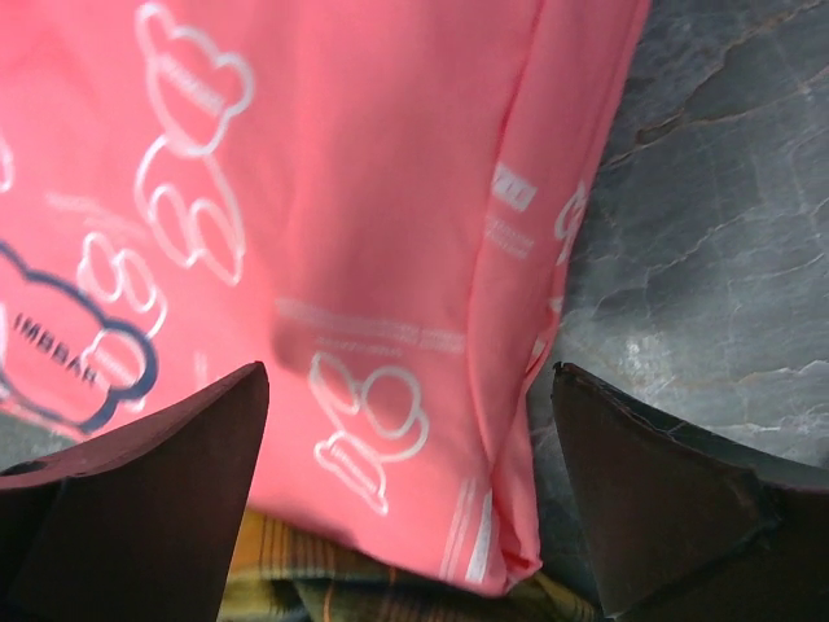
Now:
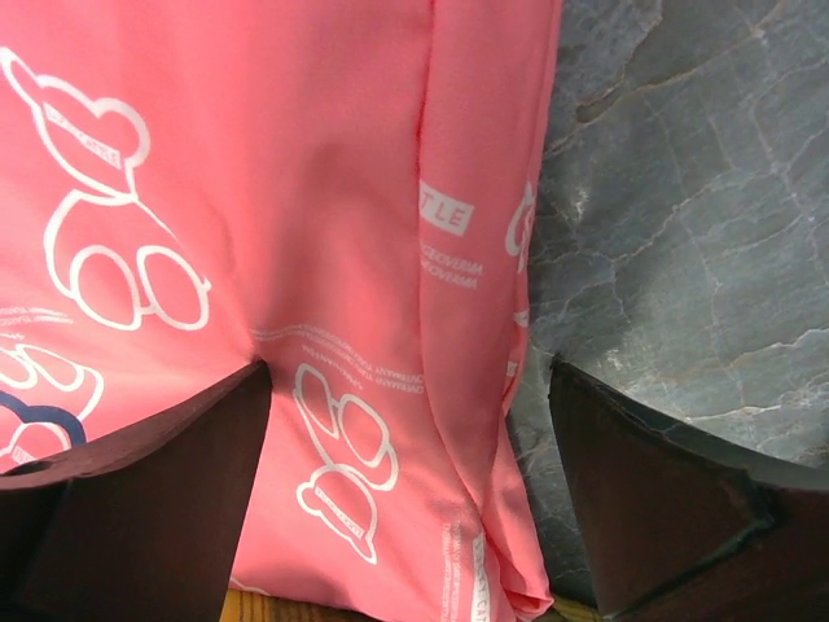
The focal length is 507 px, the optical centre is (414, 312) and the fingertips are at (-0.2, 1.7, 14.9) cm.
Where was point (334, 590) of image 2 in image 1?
[343, 533]
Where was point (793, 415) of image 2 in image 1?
[791, 439]
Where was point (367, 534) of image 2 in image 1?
[379, 490]
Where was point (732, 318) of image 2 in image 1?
[747, 338]
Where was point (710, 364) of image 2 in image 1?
[721, 378]
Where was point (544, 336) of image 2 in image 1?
[575, 327]
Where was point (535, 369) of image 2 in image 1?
[561, 356]
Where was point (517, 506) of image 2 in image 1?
[523, 472]
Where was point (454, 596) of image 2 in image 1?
[457, 544]
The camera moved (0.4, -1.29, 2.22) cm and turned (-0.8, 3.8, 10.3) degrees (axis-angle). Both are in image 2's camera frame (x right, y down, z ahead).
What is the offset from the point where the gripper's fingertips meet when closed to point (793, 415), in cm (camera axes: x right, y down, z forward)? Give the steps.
Same point in image 1: (791, 439)
Lens distortion: small
Corrected for the turn = (791, 439) rotated by (0.8, -3.8, -10.3) degrees = (755, 363)
Shift in y = 363 - 415 = -52 px
Pixels from centre = 363 - 312 = 51 px
Depth = (focal length × move down - pixels from centre × move ahead) / shift = (507 × (-1.29) - 51 × 2.22) / (-52) = (-654.03 - 113.22) / (-52) = -767.25 / (-52) = 14.8 cm
Right of the camera = (x - centre x) × depth / focal length = (793 - 414) × 14.8 / 507 = 11.1 cm
Down from the camera = (y - centre y) × depth / focal length = (415 - 312) × 14.8 / 507 = 3.0 cm
Offset = (right, down, depth) - fingertips = (11.1, 3.0, 14.8) - (-0.2, 1.7, 14.9) = (11.3, 1.3, -0.1) cm
Would the fingertips close on that exact spot? no
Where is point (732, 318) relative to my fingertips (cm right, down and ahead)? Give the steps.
Same point in image 1: (747, 338)
Lens distortion: small
Corrected for the turn = (747, 338) rotated by (0.8, -3.8, -10.3) degrees = (700, 275)
Shift in y = 275 - 318 = -43 px
Pixels from centre = 275 - 312 = -37 px
Depth = (focal length × move down - pixels from centre × move ahead) / shift = (507 × (-1.29) - (-37) × 2.22) / (-43) = (-654.03 - (-82.14)) / (-43) = -571.89 / (-43) = 13.3 cm
Right of the camera = (x - centre x) × depth / focal length = (732 - 414) × 13.3 / 507 = 8.3 cm
Down from the camera = (y - centre y) × depth / focal length = (318 - 312) × 13.3 / 507 = 0.2 cm
Offset = (right, down, depth) - fingertips = (8.3, 0.2, 13.3) - (-0.2, 1.7, 14.9) = (8.5, -1.5, -1.6) cm
Would the fingertips close on that exact spot? no
